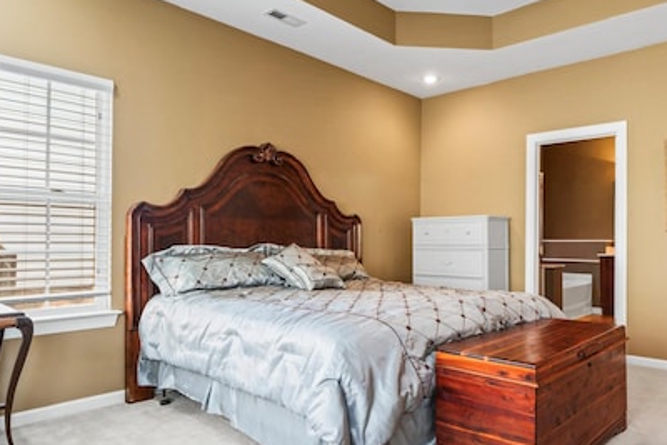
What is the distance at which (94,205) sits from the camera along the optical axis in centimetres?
353

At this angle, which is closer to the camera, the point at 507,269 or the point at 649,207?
the point at 649,207

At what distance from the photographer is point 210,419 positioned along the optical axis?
120 inches

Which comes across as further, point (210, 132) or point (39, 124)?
point (210, 132)

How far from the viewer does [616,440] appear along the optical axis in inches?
92.8

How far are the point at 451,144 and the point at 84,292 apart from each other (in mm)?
3783

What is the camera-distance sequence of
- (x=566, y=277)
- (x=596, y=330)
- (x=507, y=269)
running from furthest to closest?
(x=566, y=277)
(x=507, y=269)
(x=596, y=330)

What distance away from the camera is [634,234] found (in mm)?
3986

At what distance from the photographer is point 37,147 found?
10.9 feet

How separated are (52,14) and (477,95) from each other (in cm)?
374

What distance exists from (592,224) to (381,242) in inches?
158

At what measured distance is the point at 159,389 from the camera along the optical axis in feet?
11.2

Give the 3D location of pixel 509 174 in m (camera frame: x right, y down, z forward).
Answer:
(1.82, -0.50, 4.88)

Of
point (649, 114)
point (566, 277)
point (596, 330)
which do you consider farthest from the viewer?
point (566, 277)

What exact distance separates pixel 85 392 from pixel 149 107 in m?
1.94

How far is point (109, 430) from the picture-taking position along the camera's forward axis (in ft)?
9.66

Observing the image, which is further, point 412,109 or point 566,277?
point 566,277

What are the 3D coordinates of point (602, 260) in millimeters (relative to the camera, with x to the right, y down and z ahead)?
(3412, 483, 5798)

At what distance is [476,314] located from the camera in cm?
249

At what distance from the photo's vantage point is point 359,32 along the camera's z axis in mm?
4078

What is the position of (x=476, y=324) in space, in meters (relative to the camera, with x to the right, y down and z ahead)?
(0.74, 0.52, 2.44)

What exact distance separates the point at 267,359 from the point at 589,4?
3491 millimetres

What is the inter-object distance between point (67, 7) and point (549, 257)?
21.9 feet
